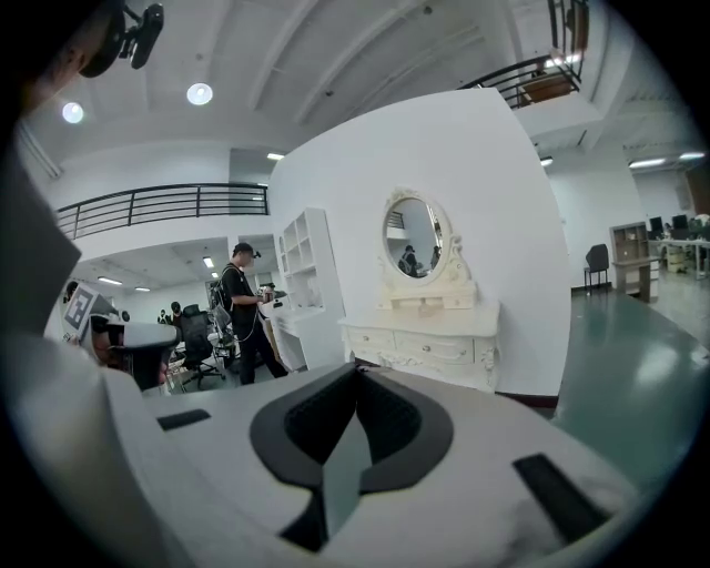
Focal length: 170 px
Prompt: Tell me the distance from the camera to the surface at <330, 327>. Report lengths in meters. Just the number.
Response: 1.76

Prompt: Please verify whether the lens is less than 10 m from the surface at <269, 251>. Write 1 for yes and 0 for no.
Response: 1

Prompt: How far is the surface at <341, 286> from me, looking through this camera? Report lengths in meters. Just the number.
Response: 1.88

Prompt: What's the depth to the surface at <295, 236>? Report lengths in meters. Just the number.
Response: 2.07

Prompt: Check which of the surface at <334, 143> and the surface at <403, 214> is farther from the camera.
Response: surface at <334, 143>

